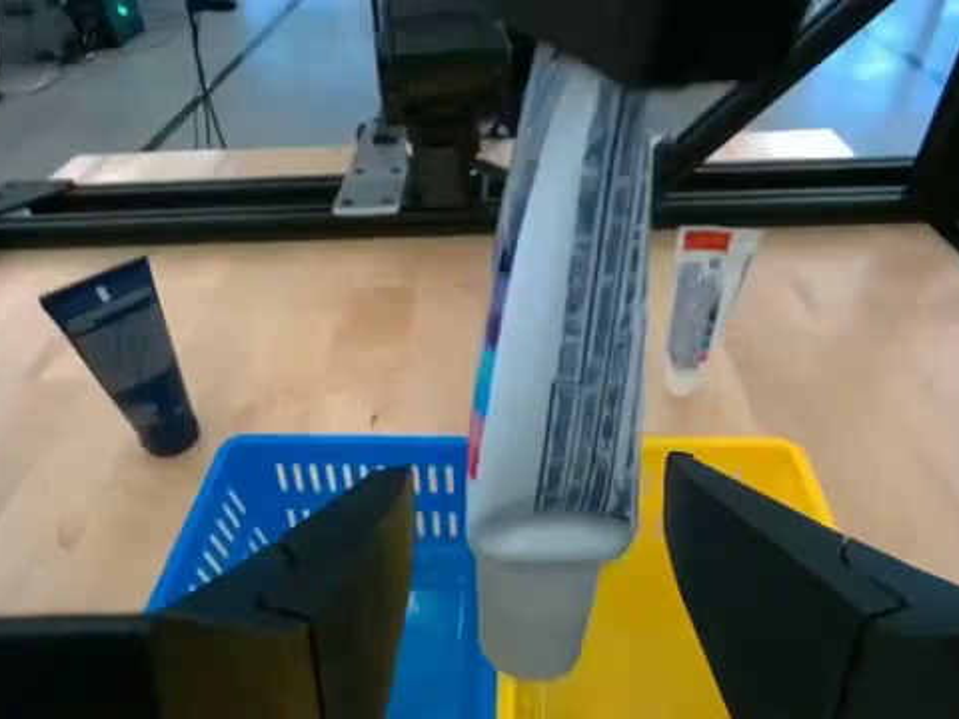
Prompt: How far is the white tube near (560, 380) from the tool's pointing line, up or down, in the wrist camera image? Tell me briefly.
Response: Around 3.1 centimeters up, I think.

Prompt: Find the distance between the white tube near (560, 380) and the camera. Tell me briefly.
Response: About 6.7 centimeters from the camera.

